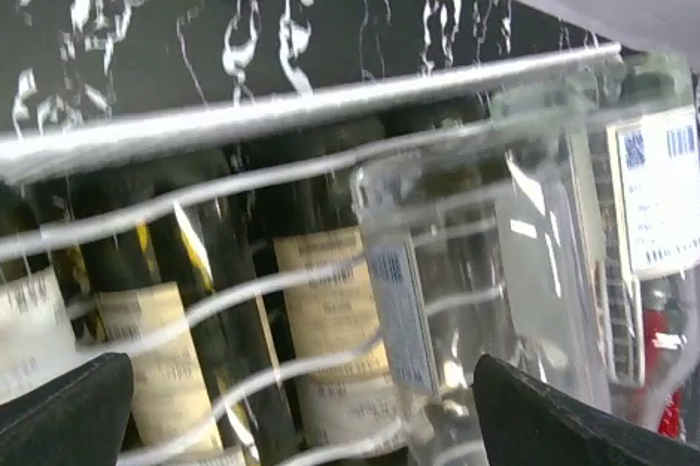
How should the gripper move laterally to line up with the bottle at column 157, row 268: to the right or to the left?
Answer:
left
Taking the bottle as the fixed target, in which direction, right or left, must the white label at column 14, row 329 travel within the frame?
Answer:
right
